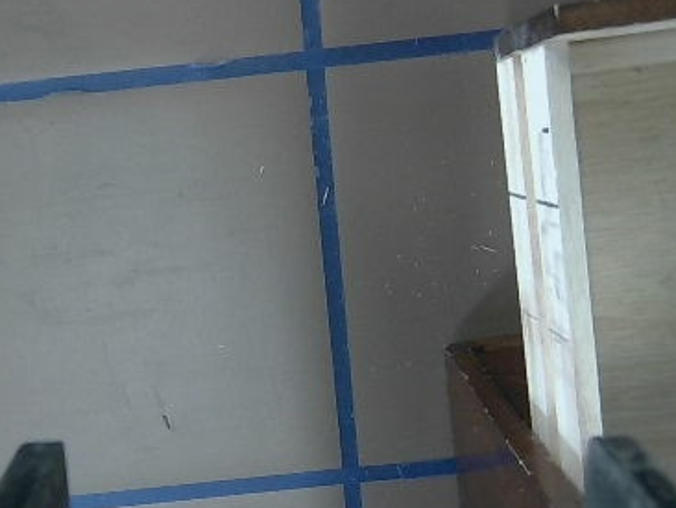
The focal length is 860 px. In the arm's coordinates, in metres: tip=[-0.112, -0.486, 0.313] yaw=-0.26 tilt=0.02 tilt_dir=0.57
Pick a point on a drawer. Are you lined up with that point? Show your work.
Drawer: at (658, 259)
Spot straight below the gripper: (289, 202)
Gap right in the picture: about 0.144 m
Gap up in the picture: about -0.007 m
Picture right, in the arm's axes = (cos(yaw), sin(yaw)) = (cos(-0.26), sin(-0.26)) = (0.966, -0.257)
Picture up, in the arm's axes = (-sin(yaw), cos(yaw)) = (0.257, 0.966)
Move = gap right * picture right + gap up * picture up = 0.144 * (0.966, -0.257) + (-0.007) * (0.257, 0.966) = (0.137, -0.044) m
Target = tip + move = (-0.112, -0.486) + (0.137, -0.044) = (0.025, -0.530) m
Distance to move = sqrt(0.137^2 + (-0.044)^2) = 0.144 m
Lined up (within 0.02 m)? 0.144 >= 0.02, so no
